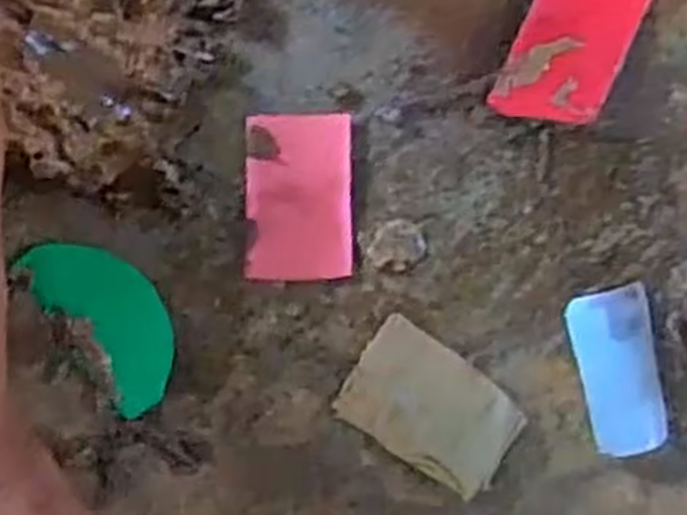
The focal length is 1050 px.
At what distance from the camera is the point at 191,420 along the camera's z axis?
0.460 meters

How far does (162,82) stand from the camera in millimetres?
439

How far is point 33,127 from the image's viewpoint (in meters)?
0.406

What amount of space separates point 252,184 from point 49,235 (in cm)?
9.0

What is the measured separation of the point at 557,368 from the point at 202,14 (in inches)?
8.91

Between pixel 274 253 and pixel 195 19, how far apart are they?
0.348 ft

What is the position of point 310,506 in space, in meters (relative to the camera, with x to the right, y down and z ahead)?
(-0.016, 0.113, 0.478)

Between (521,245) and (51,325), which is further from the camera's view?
(521,245)

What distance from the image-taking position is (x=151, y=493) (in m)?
0.455

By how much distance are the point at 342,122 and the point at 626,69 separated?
13.3 cm

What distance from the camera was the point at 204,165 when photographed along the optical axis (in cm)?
44.7

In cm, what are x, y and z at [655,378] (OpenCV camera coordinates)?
(14.2, 5.6, 50.7)

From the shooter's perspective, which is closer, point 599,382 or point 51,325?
point 51,325

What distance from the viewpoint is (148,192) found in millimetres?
444

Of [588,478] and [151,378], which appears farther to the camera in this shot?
[588,478]

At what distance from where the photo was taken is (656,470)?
1.688 feet

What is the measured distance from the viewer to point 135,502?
453mm

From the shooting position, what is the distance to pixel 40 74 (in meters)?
0.405

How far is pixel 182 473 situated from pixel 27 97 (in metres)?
0.177

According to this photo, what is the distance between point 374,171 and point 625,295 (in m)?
0.129

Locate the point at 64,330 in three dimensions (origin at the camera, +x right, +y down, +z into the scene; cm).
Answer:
(-12.0, 3.2, 44.1)
